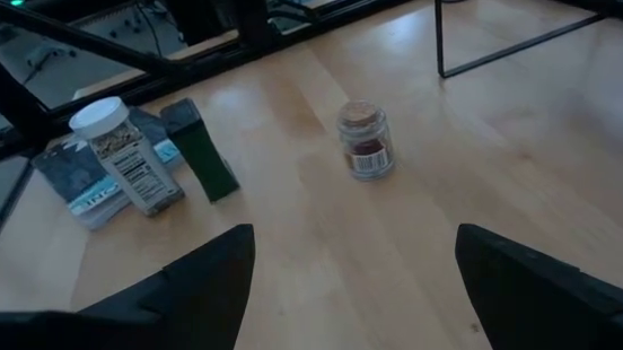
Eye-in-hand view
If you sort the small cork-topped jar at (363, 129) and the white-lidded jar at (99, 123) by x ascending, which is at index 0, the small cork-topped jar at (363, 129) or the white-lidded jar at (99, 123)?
the white-lidded jar
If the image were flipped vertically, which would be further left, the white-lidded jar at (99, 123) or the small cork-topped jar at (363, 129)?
the white-lidded jar
